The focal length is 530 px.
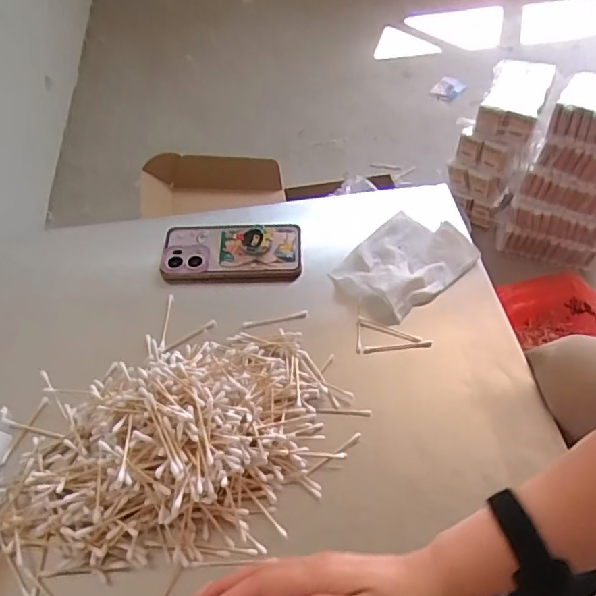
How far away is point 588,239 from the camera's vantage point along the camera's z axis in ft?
3.494

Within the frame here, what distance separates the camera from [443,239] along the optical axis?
0.608 meters

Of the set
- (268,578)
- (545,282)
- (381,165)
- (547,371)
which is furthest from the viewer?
(381,165)

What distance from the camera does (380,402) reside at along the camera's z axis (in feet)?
1.661

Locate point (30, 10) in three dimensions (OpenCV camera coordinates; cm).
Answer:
(-69.1, -74.4, 140.2)

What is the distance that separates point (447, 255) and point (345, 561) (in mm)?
365

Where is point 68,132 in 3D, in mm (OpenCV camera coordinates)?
(-633, -456, 1485)

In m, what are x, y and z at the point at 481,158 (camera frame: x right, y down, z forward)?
(0.385, -0.291, 1.117)

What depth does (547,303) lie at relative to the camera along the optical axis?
3.235ft

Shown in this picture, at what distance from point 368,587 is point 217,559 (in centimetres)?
14.8

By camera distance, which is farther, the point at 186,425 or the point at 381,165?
the point at 381,165

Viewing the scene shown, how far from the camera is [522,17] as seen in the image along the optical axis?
5.663 ft

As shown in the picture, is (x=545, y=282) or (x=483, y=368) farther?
(x=545, y=282)

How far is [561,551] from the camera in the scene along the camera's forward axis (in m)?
0.330

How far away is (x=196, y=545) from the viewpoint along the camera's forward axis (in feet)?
1.418

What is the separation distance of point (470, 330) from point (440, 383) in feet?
0.251

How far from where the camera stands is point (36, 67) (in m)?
1.435

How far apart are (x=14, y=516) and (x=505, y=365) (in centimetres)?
47.2

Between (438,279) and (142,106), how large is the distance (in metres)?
1.374

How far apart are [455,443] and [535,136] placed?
0.768 meters

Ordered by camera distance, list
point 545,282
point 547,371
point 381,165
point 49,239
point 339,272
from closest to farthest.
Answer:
1. point 547,371
2. point 339,272
3. point 49,239
4. point 545,282
5. point 381,165

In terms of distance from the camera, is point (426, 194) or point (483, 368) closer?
point (483, 368)

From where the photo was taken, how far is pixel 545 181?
1.024 m
